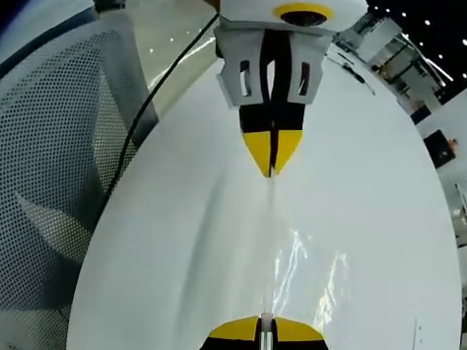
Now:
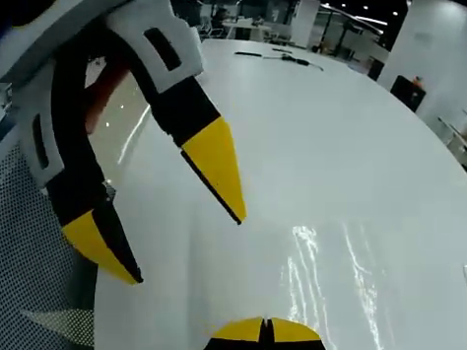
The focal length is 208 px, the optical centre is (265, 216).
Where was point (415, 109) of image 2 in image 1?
[438, 166]
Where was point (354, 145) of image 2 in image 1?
[372, 175]
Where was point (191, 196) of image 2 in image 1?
[227, 158]
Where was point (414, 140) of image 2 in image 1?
[424, 194]
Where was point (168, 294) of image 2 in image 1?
[179, 233]
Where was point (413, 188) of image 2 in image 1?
[404, 234]
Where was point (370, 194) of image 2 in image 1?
[368, 222]
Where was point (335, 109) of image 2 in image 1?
[370, 136]
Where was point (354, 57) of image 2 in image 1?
[406, 93]
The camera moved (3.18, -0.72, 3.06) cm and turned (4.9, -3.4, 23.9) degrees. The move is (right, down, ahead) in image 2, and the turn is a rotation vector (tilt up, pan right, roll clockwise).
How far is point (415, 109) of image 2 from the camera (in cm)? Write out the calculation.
Same point in image 1: (438, 166)
Lens distortion: too large to triangulate
Depth ≈ 162.4 cm
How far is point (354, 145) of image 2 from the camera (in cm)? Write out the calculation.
Same point in image 1: (372, 175)
Lens distortion: too large to triangulate
Depth ≈ 39.1 cm
